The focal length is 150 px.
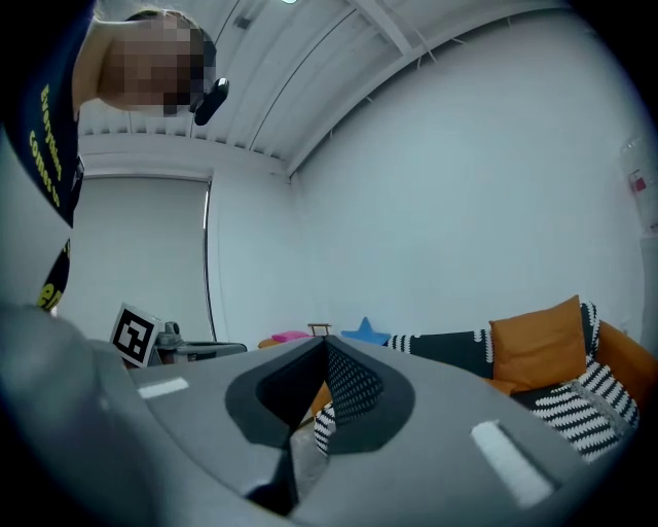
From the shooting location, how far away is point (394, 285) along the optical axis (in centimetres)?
107.3

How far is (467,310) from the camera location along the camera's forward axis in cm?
72.3

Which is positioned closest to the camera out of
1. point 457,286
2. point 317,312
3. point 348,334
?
point 457,286

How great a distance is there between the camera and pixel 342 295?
1.427 meters

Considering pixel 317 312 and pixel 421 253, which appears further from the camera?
pixel 317 312

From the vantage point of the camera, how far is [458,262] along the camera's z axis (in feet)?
2.529

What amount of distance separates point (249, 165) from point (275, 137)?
44.3 centimetres

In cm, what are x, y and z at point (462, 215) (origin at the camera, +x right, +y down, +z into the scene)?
(78.3, -27.2, 73.8)

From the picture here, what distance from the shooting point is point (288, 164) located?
1.797 m

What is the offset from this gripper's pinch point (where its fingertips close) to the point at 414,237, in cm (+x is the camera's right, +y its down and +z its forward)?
(57.7, -21.6, 85.4)

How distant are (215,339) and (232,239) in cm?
90.8

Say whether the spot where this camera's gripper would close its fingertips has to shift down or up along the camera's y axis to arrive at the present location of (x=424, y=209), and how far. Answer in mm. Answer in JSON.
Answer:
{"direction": "up", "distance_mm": 396}

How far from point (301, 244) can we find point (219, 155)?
1.390 metres

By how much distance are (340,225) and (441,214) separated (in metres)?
0.845

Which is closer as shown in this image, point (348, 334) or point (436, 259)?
point (436, 259)

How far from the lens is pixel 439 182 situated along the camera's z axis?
81.3cm

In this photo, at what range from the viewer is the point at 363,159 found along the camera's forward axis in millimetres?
1212

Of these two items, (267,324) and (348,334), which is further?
(267,324)

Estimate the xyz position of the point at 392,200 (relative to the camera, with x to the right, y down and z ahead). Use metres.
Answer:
(0.460, -0.454, 1.060)

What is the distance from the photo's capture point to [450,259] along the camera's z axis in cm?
80.2

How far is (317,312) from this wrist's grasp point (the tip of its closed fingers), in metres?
1.673

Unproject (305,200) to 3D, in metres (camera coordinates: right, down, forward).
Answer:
(-0.293, -0.748, 1.808)

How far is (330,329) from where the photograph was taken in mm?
1551

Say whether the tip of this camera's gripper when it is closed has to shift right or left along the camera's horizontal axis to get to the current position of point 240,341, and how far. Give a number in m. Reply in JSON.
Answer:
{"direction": "left", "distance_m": 0.756}

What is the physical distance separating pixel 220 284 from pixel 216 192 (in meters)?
0.895

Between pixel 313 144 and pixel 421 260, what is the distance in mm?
1631

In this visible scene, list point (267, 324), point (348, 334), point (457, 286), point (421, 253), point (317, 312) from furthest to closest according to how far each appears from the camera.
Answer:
point (317, 312), point (267, 324), point (348, 334), point (421, 253), point (457, 286)
